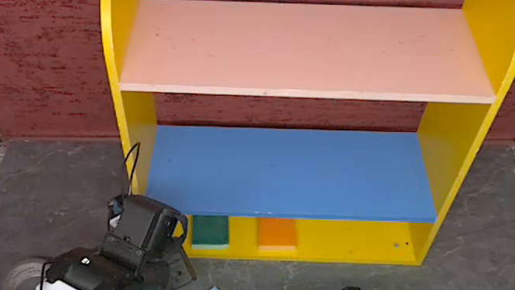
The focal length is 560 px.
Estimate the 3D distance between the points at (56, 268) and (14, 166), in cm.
70.6
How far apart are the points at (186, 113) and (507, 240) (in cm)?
69.2
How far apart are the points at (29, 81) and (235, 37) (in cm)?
54.7
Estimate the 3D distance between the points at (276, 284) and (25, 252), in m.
0.470
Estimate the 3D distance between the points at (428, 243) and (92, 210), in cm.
63.6
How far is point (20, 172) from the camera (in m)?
1.186
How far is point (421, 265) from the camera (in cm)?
103.9
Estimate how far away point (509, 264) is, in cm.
104.3
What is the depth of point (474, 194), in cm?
116.0
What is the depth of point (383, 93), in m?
0.733
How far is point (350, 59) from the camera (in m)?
0.781
